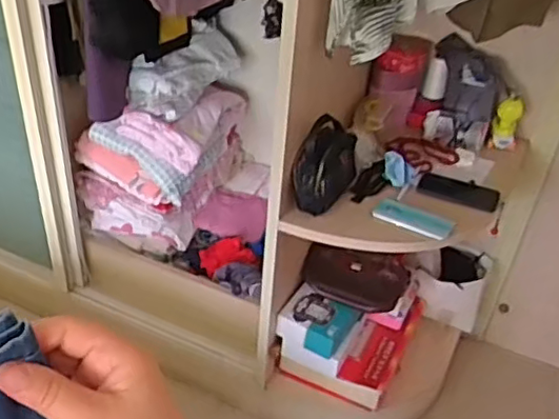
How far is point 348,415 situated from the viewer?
5.669 feet

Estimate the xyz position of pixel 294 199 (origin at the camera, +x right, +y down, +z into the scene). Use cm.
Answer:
(2.9, -2.0, 137.8)

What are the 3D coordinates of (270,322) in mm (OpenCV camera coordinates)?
(-25, 283, 1595)

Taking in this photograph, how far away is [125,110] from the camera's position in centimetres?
166.5

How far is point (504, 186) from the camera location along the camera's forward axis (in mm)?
1855

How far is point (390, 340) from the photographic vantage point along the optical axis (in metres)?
1.817

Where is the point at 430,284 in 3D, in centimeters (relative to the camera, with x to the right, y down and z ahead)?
(43.6, 22.4, 194.4)

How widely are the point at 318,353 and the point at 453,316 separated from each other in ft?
1.849

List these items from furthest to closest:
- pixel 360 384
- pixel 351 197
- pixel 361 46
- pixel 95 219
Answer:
pixel 95 219 → pixel 360 384 → pixel 351 197 → pixel 361 46

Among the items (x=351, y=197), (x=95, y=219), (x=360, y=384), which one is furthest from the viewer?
(x=95, y=219)

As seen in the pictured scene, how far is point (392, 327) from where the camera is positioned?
6.032 feet

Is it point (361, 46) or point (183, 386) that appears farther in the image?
point (183, 386)

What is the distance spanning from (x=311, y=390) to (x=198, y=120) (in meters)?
0.792

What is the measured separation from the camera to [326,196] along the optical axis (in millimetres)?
1372

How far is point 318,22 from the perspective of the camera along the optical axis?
46.61 inches

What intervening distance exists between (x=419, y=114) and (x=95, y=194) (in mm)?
911

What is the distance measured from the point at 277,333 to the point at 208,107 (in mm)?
645

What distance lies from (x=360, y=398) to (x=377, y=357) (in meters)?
0.133

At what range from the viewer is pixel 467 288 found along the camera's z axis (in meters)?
1.893

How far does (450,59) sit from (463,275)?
687 mm

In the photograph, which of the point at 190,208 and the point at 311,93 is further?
the point at 190,208

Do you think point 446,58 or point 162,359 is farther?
point 162,359

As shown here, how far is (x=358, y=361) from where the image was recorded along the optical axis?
1708mm
